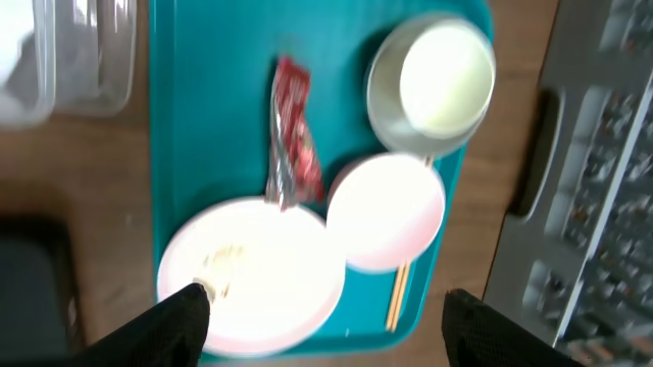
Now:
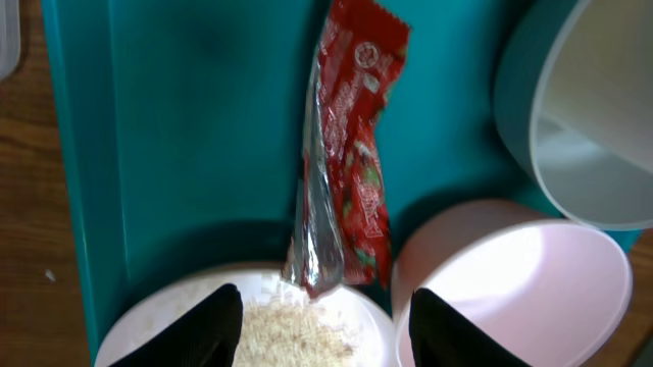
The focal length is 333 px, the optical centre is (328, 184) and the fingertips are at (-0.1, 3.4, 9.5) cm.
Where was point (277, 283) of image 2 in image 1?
[262, 205]
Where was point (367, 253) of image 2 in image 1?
[310, 186]
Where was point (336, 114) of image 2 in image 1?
[284, 114]
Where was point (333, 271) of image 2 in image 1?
[292, 196]
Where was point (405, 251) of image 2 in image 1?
[331, 186]
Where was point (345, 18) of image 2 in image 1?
[284, 68]
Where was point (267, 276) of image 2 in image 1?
[257, 201]
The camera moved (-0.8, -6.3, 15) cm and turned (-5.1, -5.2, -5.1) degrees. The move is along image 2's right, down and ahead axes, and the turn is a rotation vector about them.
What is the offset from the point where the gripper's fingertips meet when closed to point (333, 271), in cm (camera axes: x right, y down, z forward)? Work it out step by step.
Same point in image 1: (292, 196)
Lens distortion: small
With the camera's turn undone = (292, 196) rotated by (5.1, 5.2, 5.1) degrees = (323, 164)
Disparity in y = 164 - 271 = -107 px
Pixels from centre = 164 - 184 = -20 px
Depth = (focal length · move down - pixels from centre · move ahead) / disparity = (333 · (-6.3) - (-20) · 15) / (-107) = (-2097.9 - (-300)) / (-107) = -1797.9 / (-107) = 16.8 cm
Right of the camera = (x - centre x) · depth / focal length = (333 - 328) · 16.8 / 333 = 0.3 cm
Down from the camera = (y - centre y) · depth / focal length = (271 - 184) · 16.8 / 333 = 4.4 cm
From the fingertips = (right, down, depth) - fingertips = (0.3, 4.4, 16.8) - (-0.1, 3.4, 9.5) = (0.4, 1.0, 7.3) cm
Would closing now pinch that exact spot? no
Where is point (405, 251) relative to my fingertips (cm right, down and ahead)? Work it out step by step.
Same point in image 1: (331, 186)
Lens distortion: small
With the camera's turn undone = (331, 186) rotated by (5.1, 5.2, 5.1) degrees = (363, 158)
Disparity in y = 158 - 251 = -93 px
Pixels from centre = 158 - 184 = -26 px
Depth = (focal length · move down - pixels from centre · move ahead) / disparity = (333 · (-6.3) - (-26) · 15) / (-93) = (-2097.9 - (-390)) / (-93) = -1707.9 / (-93) = 18.4 cm
Right of the camera = (x - centre x) · depth / focal length = (405 - 328) · 18.4 / 333 = 4.3 cm
Down from the camera = (y - centre y) · depth / focal length = (251 - 184) · 18.4 / 333 = 3.7 cm
From the fingertips = (right, down, depth) - fingertips = (4.3, 3.7, 18.4) - (-0.1, 3.4, 9.5) = (4.4, 0.3, 8.9) cm
Would closing now pinch that exact spot? no
